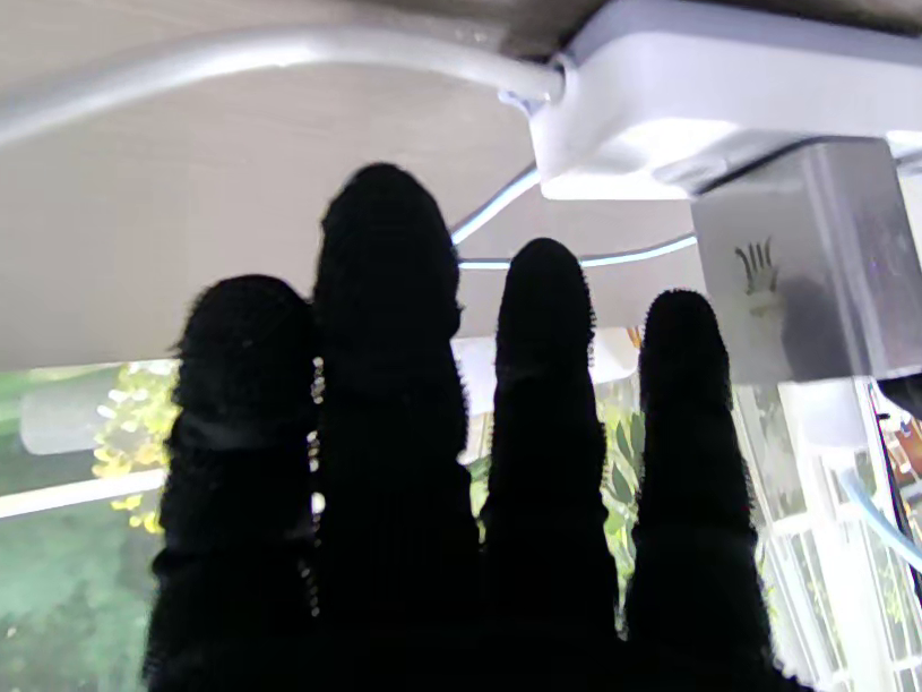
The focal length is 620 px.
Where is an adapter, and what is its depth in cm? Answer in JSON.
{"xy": [807, 262], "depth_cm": 14.3}
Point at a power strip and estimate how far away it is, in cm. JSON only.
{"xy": [751, 80], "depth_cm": 12.7}
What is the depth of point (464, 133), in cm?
17.7
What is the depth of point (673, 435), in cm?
10.3
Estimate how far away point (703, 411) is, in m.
0.10
